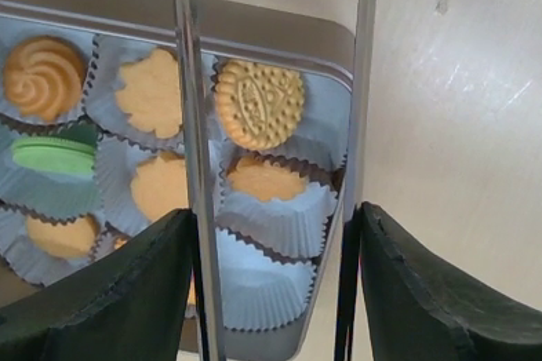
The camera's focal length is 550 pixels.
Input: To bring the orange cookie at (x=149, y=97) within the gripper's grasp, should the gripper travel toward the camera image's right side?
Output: no
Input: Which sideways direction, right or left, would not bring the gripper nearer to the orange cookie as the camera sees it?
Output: right
